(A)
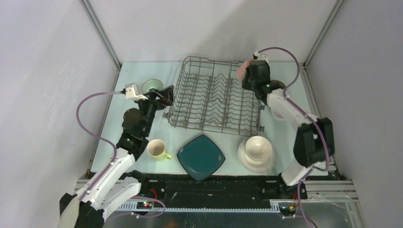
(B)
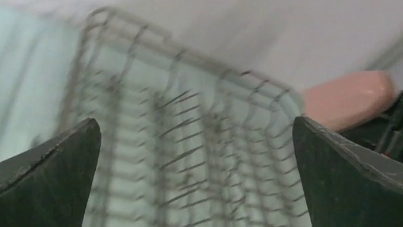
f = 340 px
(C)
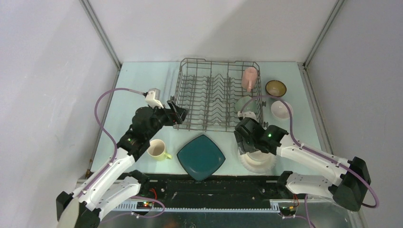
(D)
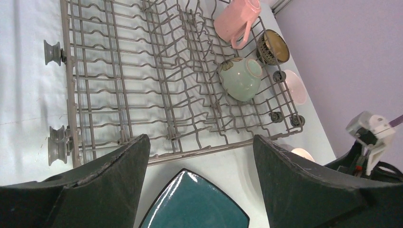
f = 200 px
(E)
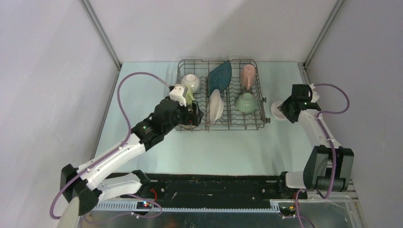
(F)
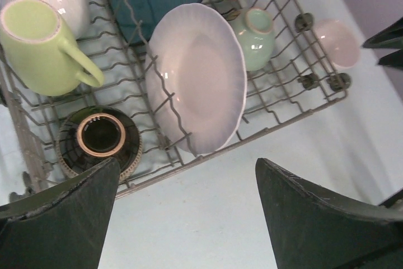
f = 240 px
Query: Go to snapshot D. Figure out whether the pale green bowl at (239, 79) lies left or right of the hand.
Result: right
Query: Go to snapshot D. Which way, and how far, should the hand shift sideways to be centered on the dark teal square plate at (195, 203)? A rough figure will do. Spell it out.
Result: left by eleven millimetres
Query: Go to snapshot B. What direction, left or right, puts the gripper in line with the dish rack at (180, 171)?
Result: left
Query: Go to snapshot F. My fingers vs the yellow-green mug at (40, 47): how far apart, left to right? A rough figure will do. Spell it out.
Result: left by one hundred fifty-four millimetres
